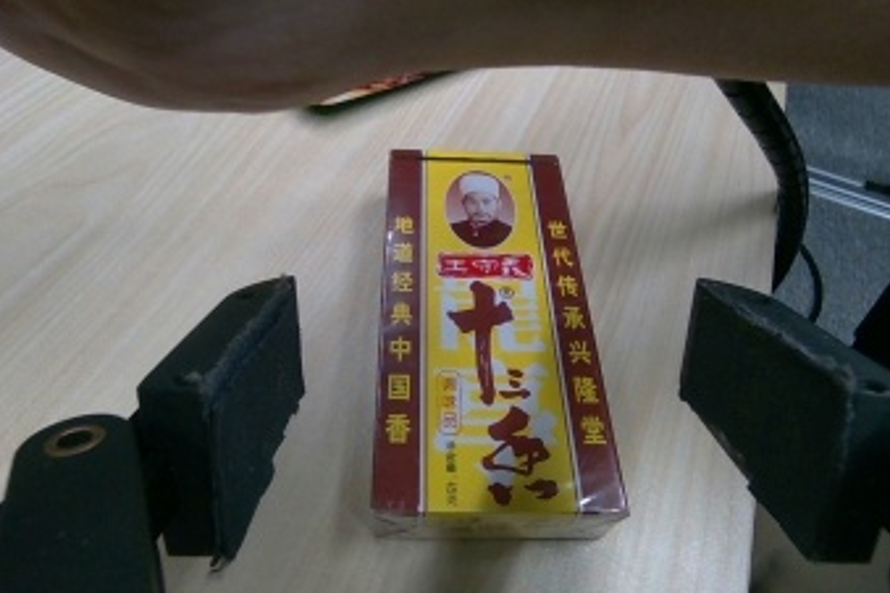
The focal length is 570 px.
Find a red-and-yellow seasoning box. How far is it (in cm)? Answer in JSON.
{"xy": [494, 452], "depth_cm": 13.3}
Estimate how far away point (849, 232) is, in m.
1.111
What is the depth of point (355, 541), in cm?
14.3
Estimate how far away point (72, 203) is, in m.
0.200
